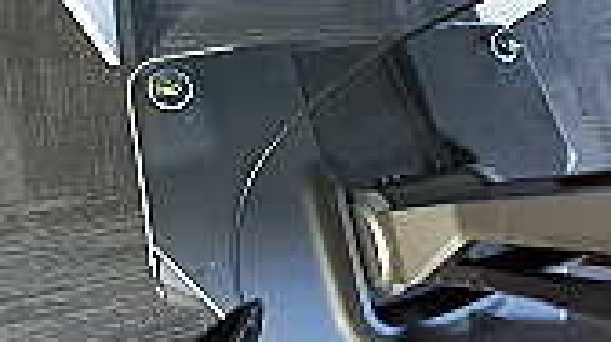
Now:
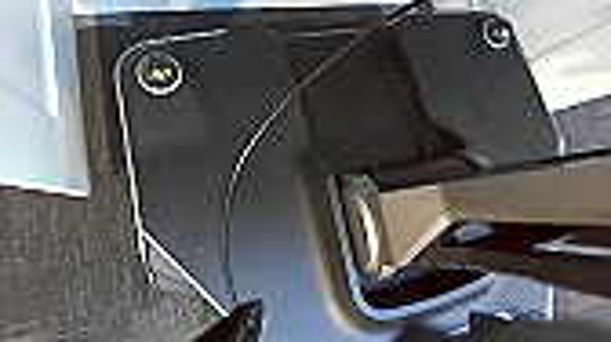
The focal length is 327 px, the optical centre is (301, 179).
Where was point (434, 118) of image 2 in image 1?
[445, 132]
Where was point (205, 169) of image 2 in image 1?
[216, 183]
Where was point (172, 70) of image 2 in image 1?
[183, 86]
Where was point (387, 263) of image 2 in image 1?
[399, 281]
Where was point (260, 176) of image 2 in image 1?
[270, 191]
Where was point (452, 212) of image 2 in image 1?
[466, 232]
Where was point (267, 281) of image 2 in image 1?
[277, 297]
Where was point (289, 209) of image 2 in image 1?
[299, 223]
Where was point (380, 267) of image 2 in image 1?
[391, 285]
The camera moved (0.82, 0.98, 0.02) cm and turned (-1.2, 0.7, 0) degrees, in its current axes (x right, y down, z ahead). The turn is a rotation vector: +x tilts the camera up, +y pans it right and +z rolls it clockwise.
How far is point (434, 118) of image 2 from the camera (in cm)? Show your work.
Same point in image 1: (445, 132)
Lens distortion: small
With the camera's turn undone = (445, 132) rotated by (1.2, -0.7, 0) degrees = (441, 125)
Shift in x = 441 - 434 = 7 px, too small to triangulate
Depth ~ 50.2 cm
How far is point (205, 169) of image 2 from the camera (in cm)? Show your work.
Same point in image 1: (216, 183)
Lens distortion: small
With the camera's turn undone = (216, 183) rotated by (1.2, -0.7, 0) degrees = (212, 176)
Shift in x = 212 - 205 = 7 px, too small to triangulate
Depth ~ 40.5 cm
